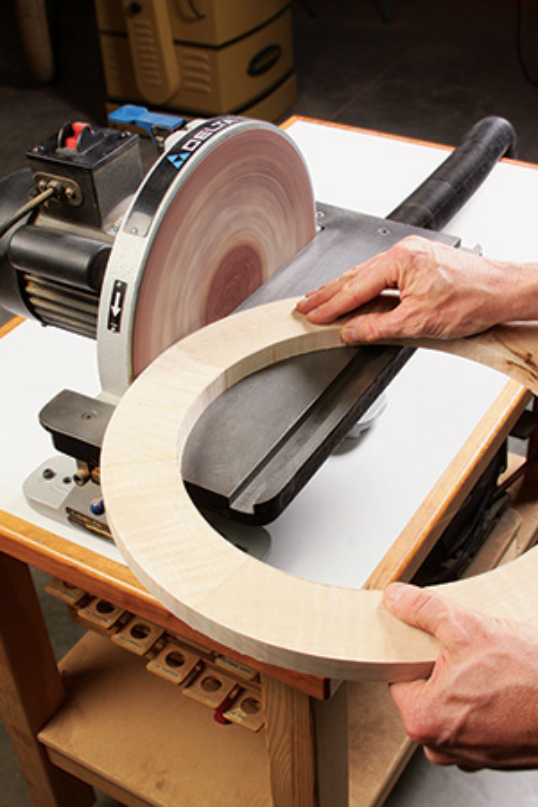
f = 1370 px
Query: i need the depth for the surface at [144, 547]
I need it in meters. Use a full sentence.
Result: Along the camera's viewing axis, the surface at [144, 547] is 1.07 metres out.
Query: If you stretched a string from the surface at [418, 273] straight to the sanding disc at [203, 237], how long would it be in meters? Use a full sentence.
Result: The real-world distance between the surface at [418, 273] and the sanding disc at [203, 237] is approximately 0.20 metres.
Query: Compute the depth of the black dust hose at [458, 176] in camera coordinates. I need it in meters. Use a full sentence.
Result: Relative to the camera, the black dust hose at [458, 176] sits at a depth of 1.65 metres.
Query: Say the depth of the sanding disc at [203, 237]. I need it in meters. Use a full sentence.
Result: The sanding disc at [203, 237] sits 1.27 metres from the camera.
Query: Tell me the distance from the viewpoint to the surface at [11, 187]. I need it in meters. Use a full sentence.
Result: The range from the camera to the surface at [11, 187] is 1.33 metres.
